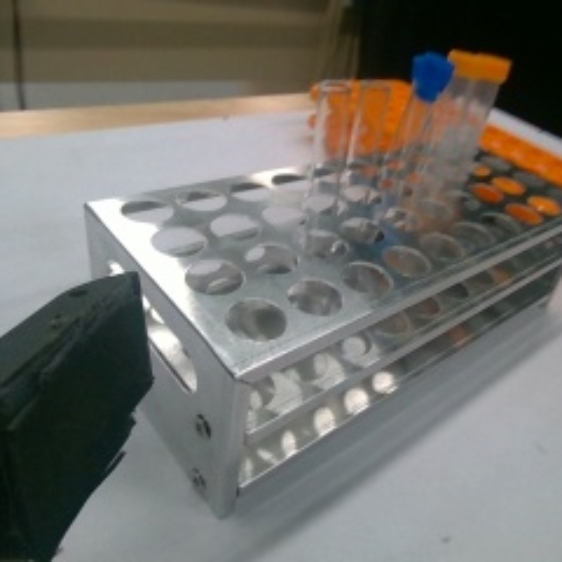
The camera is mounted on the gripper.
Width across the blue cap, please. Answer in centimetres. Number only.
1.9
Estimate how far from the lens the blue cap is. Answer in centimetres. Number only.
24.1
